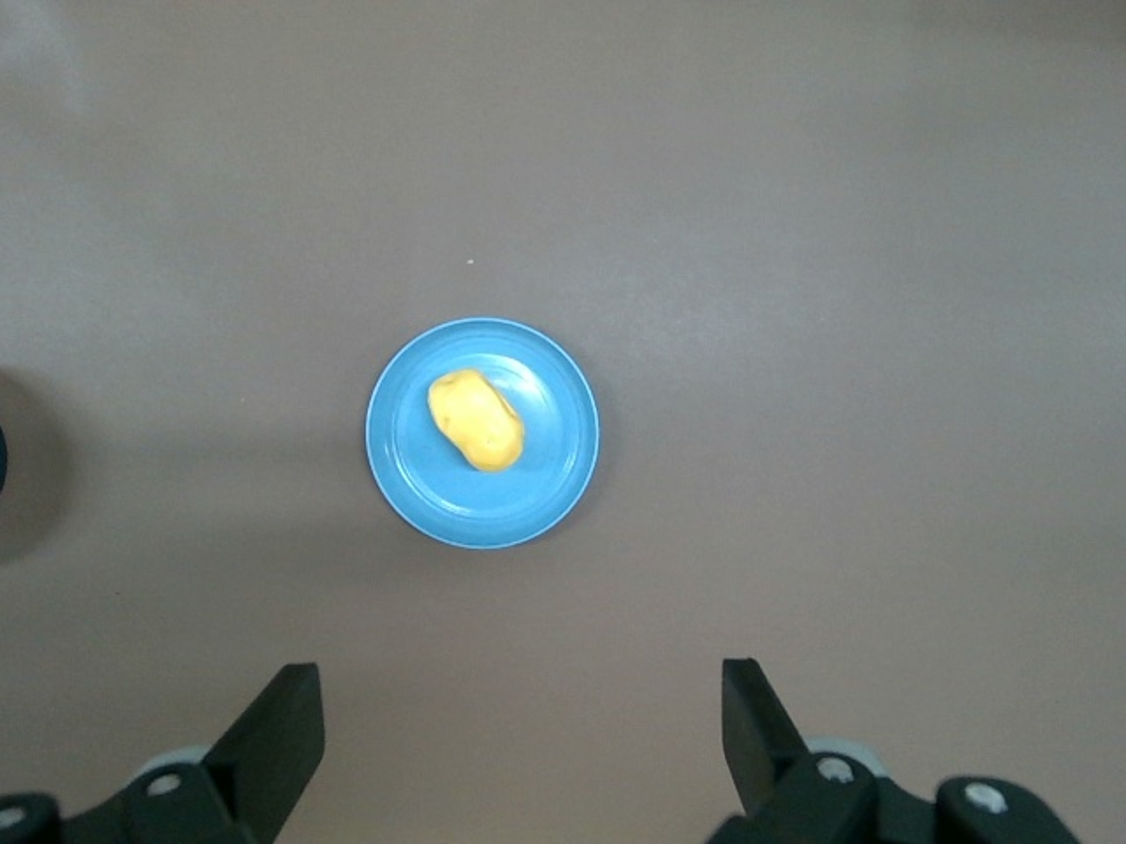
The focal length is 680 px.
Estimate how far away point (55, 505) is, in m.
0.589
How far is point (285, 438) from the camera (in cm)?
59.2
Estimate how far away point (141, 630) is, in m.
0.602
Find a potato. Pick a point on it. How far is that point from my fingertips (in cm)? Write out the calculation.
Where the fingertips would meet: at (522, 672), depth ≈ 16.4 cm
Potato: at (475, 422), depth ≈ 54.4 cm
Forward = object depth - fingertip depth = 54.4 - 16.4 = 38.0 cm
Right of the fingertips ≈ -6.2 cm
Down from the fingertips ≈ -6.1 cm
Distance = √(forward² + right² + down²) = √(38.0² + (-6.2)² + (-6.1)²) = 39.0 cm
